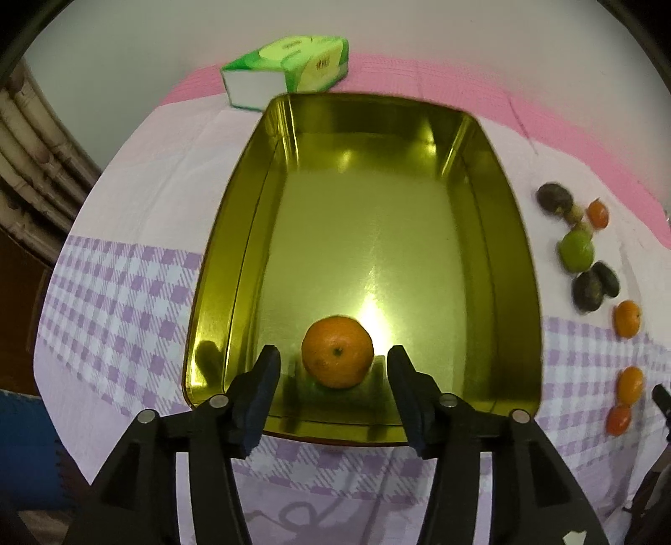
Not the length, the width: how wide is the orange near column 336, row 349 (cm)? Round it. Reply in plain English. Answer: A grasp on the orange near column 336, row 349 requires a jaw opening of about 4 cm.
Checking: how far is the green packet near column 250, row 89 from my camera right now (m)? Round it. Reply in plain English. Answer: Looking through the camera, the green packet near column 250, row 89 is about 0.21 m away.
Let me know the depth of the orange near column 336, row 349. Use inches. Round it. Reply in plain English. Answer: In this image, the depth of the orange near column 336, row 349 is roughly 5 in.
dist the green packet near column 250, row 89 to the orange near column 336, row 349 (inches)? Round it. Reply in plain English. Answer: As the crow flies, the green packet near column 250, row 89 to the orange near column 336, row 349 is 11 in.
